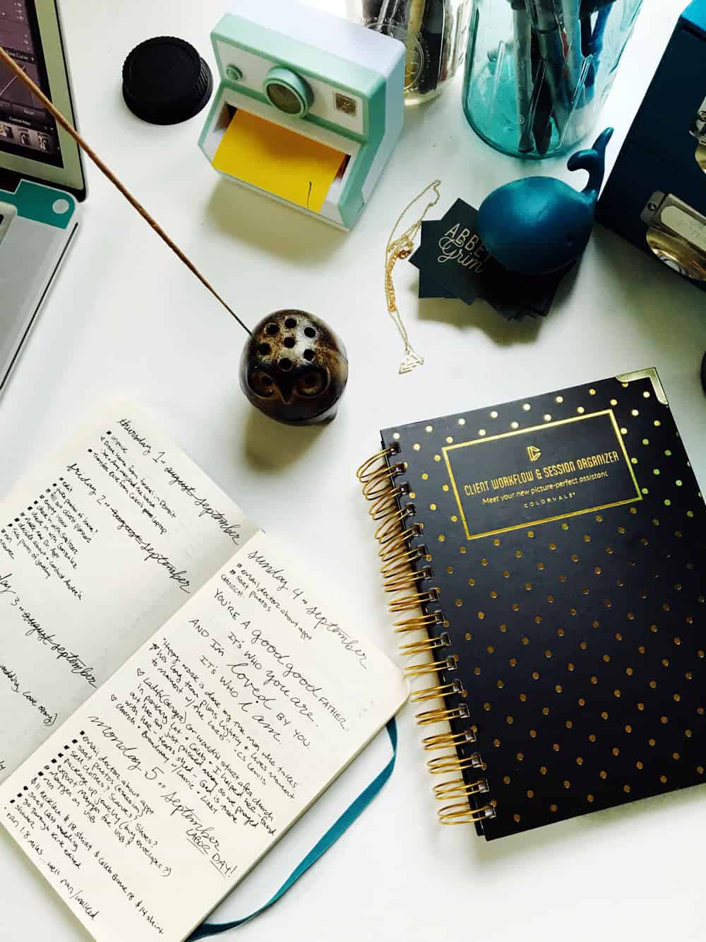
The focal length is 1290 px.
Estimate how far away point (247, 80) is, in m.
0.768
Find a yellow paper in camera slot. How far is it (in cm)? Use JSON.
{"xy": [278, 160], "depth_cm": 78.7}
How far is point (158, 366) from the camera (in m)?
0.786
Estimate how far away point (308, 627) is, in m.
0.732
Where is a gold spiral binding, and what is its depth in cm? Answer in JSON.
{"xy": [422, 599], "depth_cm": 73.0}
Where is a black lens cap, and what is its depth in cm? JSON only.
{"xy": [166, 81], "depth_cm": 82.0}
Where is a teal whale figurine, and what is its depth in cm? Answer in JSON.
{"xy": [542, 215], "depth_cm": 74.1}
